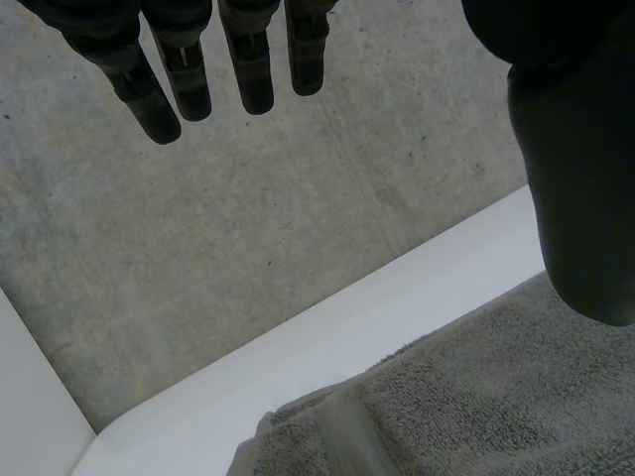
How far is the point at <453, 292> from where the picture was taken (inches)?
17.1

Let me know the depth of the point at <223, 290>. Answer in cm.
63.0

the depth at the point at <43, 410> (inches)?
20.0

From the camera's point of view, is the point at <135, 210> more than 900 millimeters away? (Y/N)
N

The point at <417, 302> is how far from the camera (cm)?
45.8

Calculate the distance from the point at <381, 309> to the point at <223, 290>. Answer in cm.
26.9

